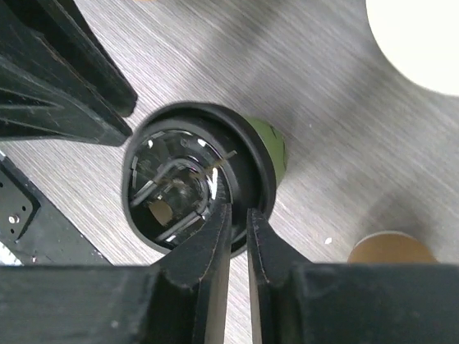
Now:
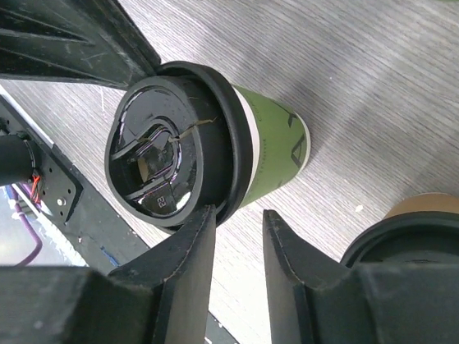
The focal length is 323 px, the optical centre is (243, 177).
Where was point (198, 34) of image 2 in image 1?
[182, 67]
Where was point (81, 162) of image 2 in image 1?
[40, 179]
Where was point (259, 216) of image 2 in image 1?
hidden
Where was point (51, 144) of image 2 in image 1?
[2, 156]
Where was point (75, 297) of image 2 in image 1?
on the gripper
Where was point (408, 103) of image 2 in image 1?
[375, 155]
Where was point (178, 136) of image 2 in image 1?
moved
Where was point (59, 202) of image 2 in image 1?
[11, 219]
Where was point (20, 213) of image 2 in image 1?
out of view
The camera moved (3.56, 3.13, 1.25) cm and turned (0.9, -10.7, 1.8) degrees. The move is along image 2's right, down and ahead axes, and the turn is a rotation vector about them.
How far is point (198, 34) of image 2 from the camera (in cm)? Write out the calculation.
Same point in image 1: (182, 67)
Lens distortion: small
With the camera's turn undone = (182, 67) rotated by (-0.9, 10.7, -1.8) degrees = (240, 76)
Shift in x = 240 - 198 = 42 px
Pixels from centre = 240 - 243 = -3 px
Depth = (focal length × move right - pixels from centre × move ahead) / shift = (323 × 3.56 - (-3) × 1.25) / 42 = (1149.88 - (-3.75)) / 42 = 1153.63 / 42 = 27.5 cm
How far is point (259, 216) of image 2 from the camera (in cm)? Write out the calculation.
Same point in image 1: hidden, so can't triangulate
Estimated depth ≈ 27.9 cm
